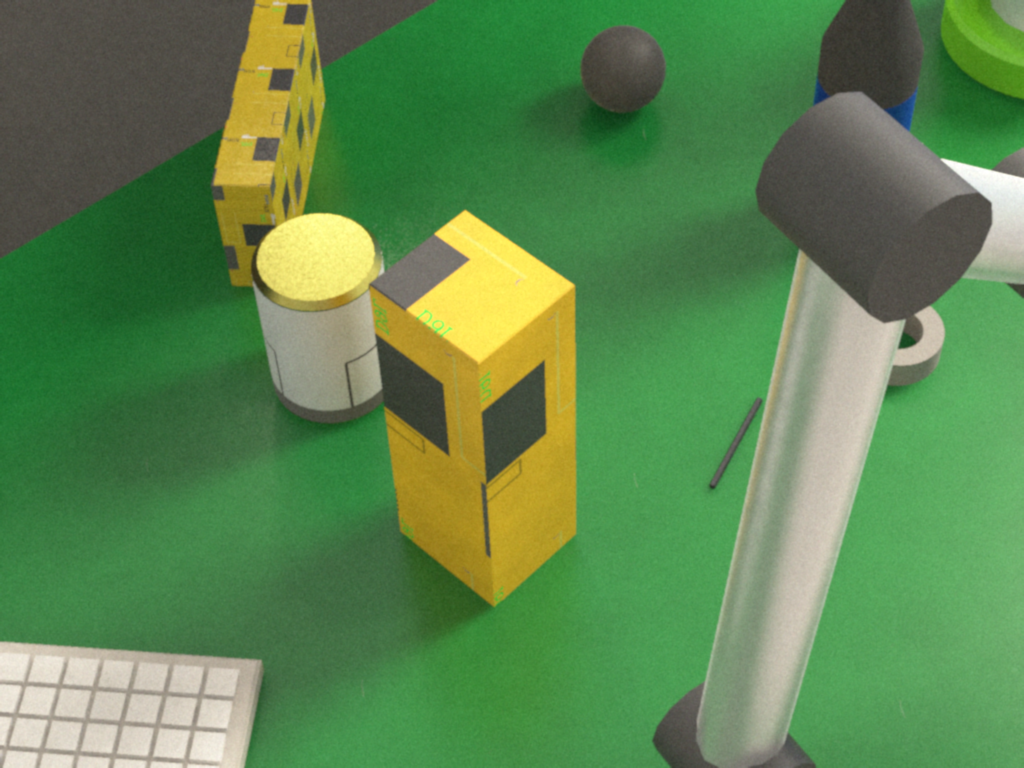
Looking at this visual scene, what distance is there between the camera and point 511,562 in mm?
1039

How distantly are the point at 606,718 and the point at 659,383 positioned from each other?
0.229 metres

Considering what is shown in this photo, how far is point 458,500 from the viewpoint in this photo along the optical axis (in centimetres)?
100.2

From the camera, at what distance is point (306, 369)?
3.597ft

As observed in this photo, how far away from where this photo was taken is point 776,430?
2.267 feet

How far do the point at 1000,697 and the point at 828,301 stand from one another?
0.453 metres

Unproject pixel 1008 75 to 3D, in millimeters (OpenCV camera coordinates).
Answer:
(332, -206, 1282)

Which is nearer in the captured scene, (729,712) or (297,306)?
(729,712)

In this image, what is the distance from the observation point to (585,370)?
115.9 cm

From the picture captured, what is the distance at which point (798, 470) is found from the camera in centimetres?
69.5

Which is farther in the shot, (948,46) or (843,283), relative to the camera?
(948,46)

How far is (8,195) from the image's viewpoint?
4.937 ft

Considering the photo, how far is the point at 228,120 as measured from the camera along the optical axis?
3.849 ft

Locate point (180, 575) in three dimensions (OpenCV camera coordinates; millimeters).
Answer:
(-186, 107, 1075)

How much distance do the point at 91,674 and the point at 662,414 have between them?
1.185ft

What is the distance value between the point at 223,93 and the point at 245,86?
422 millimetres

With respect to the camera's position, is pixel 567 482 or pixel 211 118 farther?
pixel 211 118
